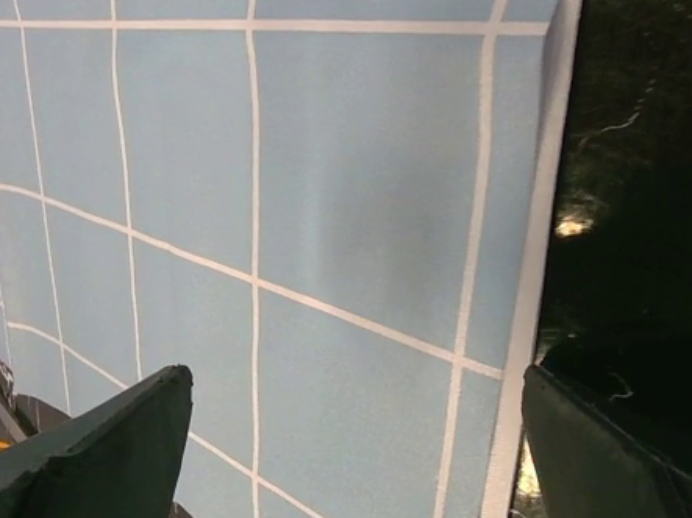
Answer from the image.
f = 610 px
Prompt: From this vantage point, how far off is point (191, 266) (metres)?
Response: 0.239 m

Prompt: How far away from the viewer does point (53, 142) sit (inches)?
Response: 11.6 in

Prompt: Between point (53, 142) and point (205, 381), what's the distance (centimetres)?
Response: 14.1 cm

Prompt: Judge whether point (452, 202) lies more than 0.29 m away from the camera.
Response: No

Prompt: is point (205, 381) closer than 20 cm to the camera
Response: No

